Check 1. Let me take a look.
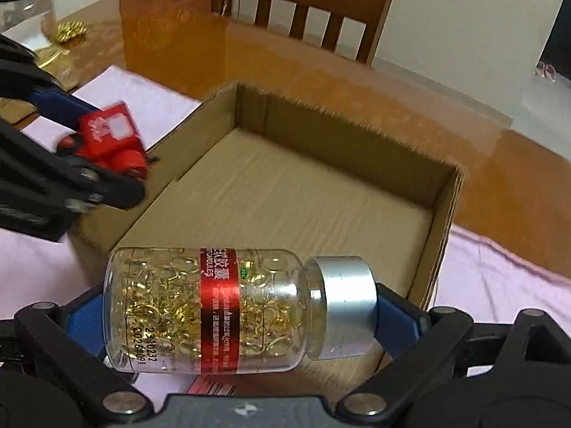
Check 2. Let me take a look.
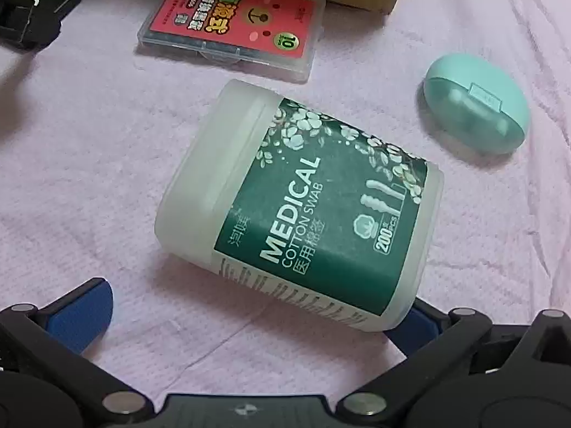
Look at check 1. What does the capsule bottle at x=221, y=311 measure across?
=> The capsule bottle at x=221, y=311 is roughly 0.038 metres across.
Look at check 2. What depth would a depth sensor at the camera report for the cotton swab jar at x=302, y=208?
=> The camera is separated from the cotton swab jar at x=302, y=208 by 0.117 metres.
